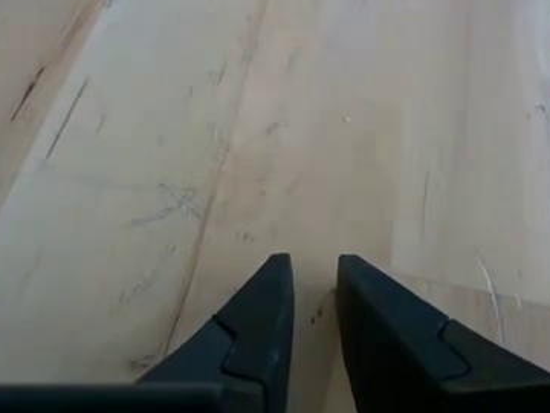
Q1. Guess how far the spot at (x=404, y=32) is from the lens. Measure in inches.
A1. Depth: 6.0 in.

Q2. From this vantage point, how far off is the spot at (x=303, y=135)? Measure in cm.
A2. That's 13.1 cm.

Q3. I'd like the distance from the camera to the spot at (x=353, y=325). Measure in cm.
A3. It's about 9.4 cm away.

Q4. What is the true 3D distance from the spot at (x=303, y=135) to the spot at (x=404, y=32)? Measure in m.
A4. Straight line: 0.052 m.

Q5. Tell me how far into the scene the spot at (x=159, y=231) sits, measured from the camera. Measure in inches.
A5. 4.5 in or so.

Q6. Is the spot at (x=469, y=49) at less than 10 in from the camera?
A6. yes

